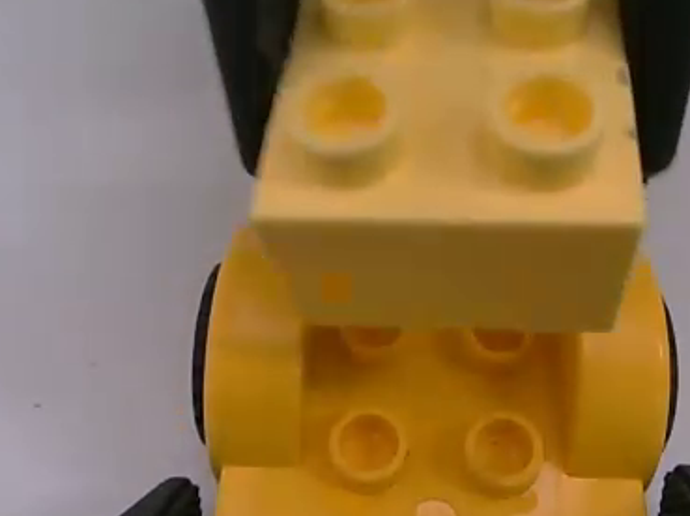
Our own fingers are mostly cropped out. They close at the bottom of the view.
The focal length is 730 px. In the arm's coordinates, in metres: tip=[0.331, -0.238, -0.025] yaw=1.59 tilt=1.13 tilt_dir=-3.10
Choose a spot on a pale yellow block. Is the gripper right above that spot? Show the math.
Pale yellow block: at (449, 152)
Where the gripper would land: (431, 514)
Offset right in the picture ≈ 0.004 m
Offset up in the picture ≈ 0.013 m
Picture right, in the arm's axes = (cos(yaw), sin(yaw)) = (cos(1.59), sin(1.59)) = (-0.019, 1.000)
Picture up, in the arm's axes = (-sin(yaw), cos(yaw)) = (-1.000, -0.019)
Move = offset right * picture right + offset up * picture up = 0.004 * (-0.019, 1.000) + 0.013 * (-1.000, -0.019) = (-0.013, 0.004) m
Goal = tip + move = (0.331, -0.238) + (-0.013, 0.004) = (0.318, -0.234) m
Distance to move = sqrt((-0.013)^2 + 0.004^2) = 0.014 m
Lined up (within 0.02 m)? 0.014 < 0.02, so yes
